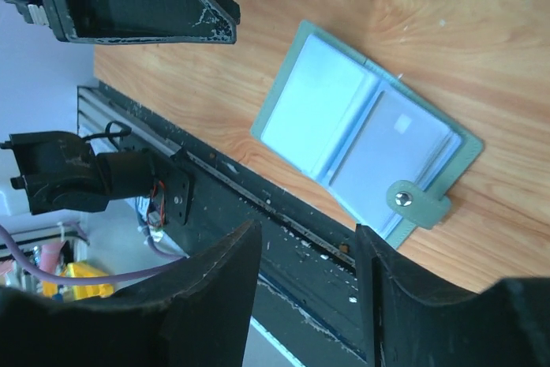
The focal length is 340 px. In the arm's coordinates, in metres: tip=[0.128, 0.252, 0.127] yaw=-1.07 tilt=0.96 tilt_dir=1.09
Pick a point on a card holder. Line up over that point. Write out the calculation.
Card holder: pixel (343, 129)
Where the gripper would land: (391, 202)
Gap right in the picture ≈ -0.053 m
Gap up in the picture ≈ 0.046 m
Picture right, in the arm's axes = (cos(yaw), sin(yaw)) = (cos(-1.07), sin(-1.07)) = (0.480, -0.877)
Picture up, in the arm's axes = (-sin(yaw), cos(yaw)) = (0.877, 0.480)
Move = gap right × picture right + gap up × picture up = -0.053 × (0.480, -0.877) + 0.046 × (0.877, 0.480) = (0.015, 0.069) m
Goal = tip + move = (0.128, 0.252) + (0.015, 0.069) = (0.143, 0.321) m
Length of the move = √(0.015² + 0.069²) = 0.071 m
Lined up already (within 0.02 m)? 0.071 ≥ 0.02, so no
